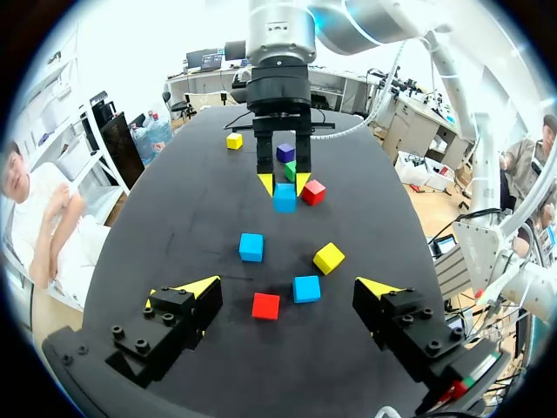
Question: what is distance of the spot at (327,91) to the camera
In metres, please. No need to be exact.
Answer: That's 2.30 m.

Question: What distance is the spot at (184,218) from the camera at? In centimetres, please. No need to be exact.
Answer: Close to 30 cm.

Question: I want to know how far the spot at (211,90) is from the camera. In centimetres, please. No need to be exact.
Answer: It's roughly 246 cm from the lens.

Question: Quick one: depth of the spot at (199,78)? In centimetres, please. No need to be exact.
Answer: Maybe 226 cm.

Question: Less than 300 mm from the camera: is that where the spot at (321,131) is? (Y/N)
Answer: N

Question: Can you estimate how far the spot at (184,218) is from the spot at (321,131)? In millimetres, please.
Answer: Straight line: 465 mm.

